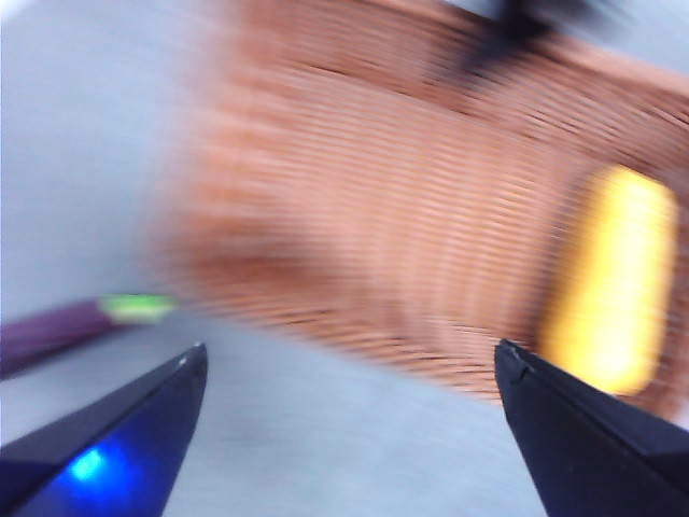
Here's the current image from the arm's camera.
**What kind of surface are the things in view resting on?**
They are on a plain, light grey surface.

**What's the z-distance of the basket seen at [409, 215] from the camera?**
about 347 millimetres

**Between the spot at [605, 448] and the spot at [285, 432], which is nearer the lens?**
the spot at [605, 448]

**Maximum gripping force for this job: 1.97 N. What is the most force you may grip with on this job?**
1.97 N

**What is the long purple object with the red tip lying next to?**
Its tip is green, not red; it's beside the brown basket.

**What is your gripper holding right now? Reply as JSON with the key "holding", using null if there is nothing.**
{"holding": null}

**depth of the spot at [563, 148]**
about 339 millimetres

